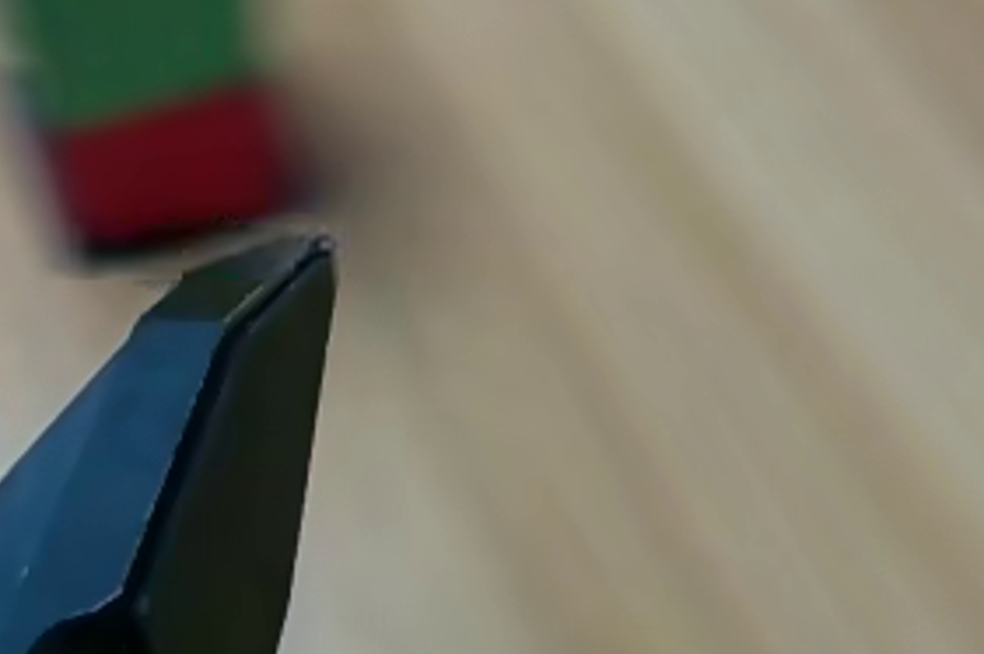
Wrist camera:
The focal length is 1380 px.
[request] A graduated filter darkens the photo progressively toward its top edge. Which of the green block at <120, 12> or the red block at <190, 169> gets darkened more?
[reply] the green block
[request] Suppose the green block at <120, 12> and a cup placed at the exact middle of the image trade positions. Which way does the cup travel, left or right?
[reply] left
